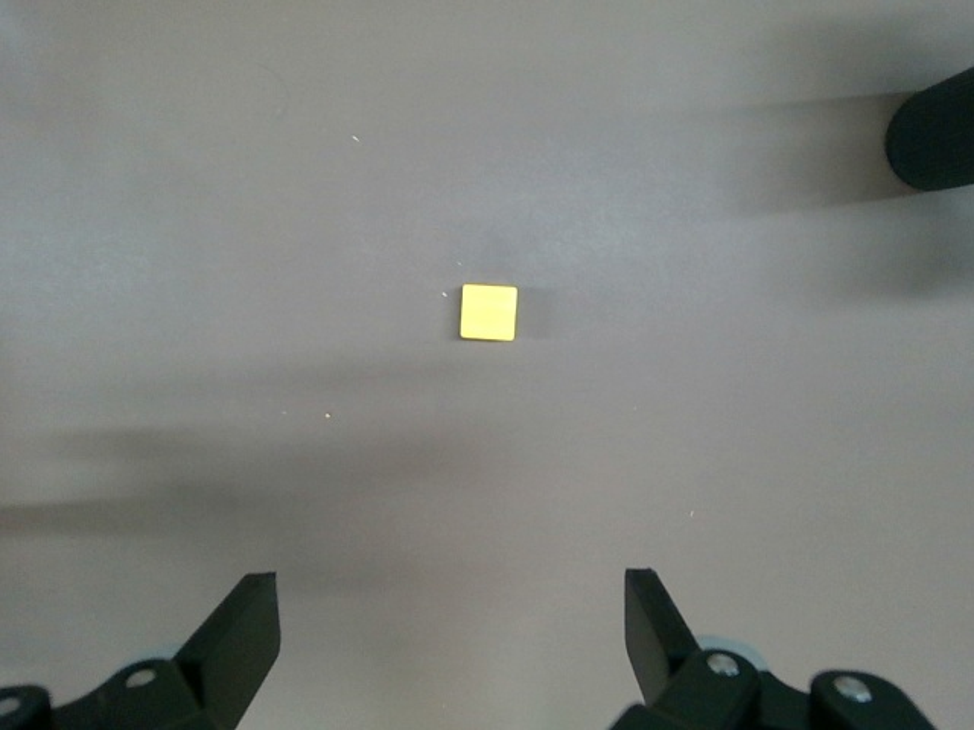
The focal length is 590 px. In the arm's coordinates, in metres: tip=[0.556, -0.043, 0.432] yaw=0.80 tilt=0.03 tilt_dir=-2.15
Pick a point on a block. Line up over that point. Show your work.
Block: at (489, 311)
Spot straight below the gripper: (488, 374)
Gap right in the picture ≈ 0.002 m
Gap up in the picture ≈ 0.065 m
Picture right, in the arm's axes = (cos(yaw), sin(yaw)) = (cos(0.80), sin(0.80)) = (0.697, 0.717)
Picture up, in the arm's axes = (-sin(yaw), cos(yaw)) = (-0.717, 0.697)
Move = gap right × picture right + gap up × picture up = 0.002 × (0.697, 0.717) + 0.065 × (-0.717, 0.697) = (-0.045, 0.047) m
Target = tip + move = (0.556, -0.043) + (-0.045, 0.047) = (0.511, 0.004) m
Distance to move = √((-0.045)² + 0.047²) = 0.065 m
Lined up to begin with (within 0.02 m)? 0.065 ≥ 0.02, so no
